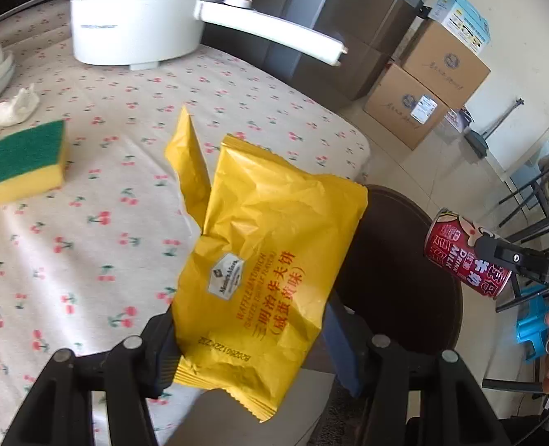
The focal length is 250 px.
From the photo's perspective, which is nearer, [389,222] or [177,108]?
[177,108]

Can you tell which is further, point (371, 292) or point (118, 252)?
point (371, 292)

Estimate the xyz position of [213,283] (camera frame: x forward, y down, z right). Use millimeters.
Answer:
(95, 24, -24)

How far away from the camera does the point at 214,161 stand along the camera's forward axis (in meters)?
0.214

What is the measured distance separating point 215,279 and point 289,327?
36 millimetres

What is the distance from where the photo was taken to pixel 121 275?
0.137 m

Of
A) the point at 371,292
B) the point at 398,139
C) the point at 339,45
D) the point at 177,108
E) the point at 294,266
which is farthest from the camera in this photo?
the point at 398,139

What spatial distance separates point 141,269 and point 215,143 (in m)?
0.138

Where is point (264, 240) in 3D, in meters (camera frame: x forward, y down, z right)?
(0.100, 0.007, -0.004)

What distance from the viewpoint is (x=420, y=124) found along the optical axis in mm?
973

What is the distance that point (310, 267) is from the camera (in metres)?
0.101

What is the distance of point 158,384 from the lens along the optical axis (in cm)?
6.0

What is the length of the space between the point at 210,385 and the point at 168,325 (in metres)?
0.037

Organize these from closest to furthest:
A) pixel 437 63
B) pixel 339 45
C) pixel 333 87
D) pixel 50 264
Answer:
pixel 50 264, pixel 339 45, pixel 333 87, pixel 437 63

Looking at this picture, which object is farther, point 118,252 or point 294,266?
point 118,252

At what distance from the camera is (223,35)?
462 mm

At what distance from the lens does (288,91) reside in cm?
33.7

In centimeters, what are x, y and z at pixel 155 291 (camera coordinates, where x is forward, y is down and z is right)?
(14.0, 4.3, -7.3)

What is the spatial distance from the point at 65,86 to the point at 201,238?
328 mm

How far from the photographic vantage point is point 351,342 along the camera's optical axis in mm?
76

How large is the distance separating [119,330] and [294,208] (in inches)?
4.78

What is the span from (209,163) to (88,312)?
15.4 centimetres

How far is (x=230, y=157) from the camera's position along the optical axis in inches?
4.08
